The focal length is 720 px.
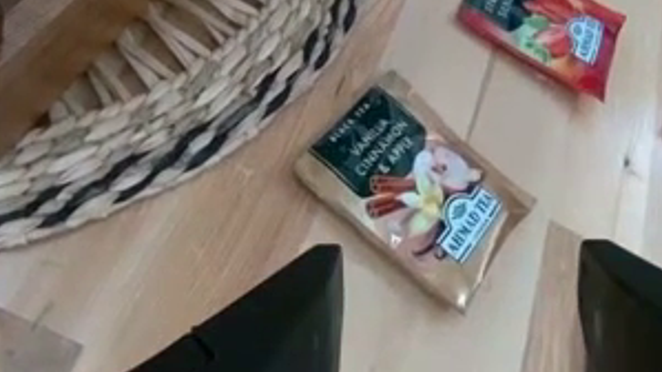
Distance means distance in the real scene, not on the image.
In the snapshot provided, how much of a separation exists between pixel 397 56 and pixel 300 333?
0.717 ft

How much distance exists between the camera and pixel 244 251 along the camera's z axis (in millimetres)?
228

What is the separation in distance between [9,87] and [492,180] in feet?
0.550

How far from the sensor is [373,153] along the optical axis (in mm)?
256

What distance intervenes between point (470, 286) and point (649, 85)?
0.166m

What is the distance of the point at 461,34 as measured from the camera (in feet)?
1.000

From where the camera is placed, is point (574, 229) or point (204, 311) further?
point (574, 229)

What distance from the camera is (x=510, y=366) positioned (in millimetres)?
245

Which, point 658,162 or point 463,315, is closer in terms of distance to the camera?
point 463,315

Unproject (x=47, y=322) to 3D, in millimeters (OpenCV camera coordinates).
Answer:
(-74, 36, 200)

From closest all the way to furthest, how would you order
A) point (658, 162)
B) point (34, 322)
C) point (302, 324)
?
point (302, 324) → point (34, 322) → point (658, 162)

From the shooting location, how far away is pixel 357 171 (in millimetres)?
251

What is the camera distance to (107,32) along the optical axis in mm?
222

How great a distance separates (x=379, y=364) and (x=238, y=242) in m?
0.059

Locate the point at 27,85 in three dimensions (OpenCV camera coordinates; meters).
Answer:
(-0.077, -0.026, 0.191)

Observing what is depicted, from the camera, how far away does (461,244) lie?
0.251m

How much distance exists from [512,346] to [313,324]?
7.07 inches

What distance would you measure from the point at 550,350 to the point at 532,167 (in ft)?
0.246

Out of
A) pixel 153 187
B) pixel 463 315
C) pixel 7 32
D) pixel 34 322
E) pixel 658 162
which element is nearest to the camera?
pixel 7 32

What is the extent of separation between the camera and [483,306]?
251 mm

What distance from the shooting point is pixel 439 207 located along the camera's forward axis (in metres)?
0.254

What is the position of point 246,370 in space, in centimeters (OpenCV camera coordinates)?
(-0.8, 1.7, 6.9)

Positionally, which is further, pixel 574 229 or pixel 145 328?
pixel 574 229
